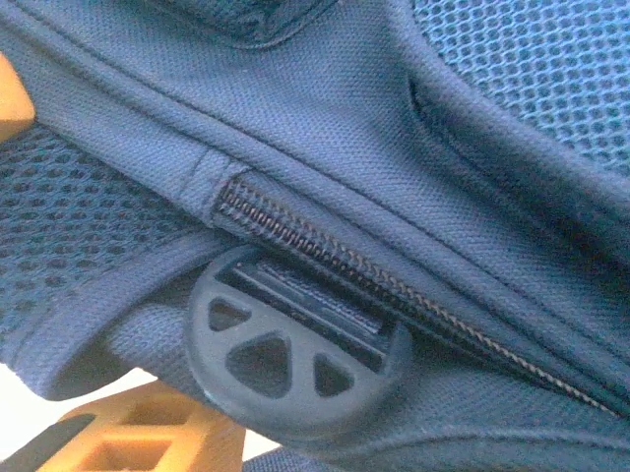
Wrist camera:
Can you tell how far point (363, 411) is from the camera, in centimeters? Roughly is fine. 6 cm
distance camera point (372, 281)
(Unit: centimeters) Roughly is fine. 7 cm
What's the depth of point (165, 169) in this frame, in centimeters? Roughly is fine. 7 cm
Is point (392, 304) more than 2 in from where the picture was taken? yep
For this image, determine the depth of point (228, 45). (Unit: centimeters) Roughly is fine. 8 cm
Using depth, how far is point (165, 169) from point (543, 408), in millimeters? 80 mm
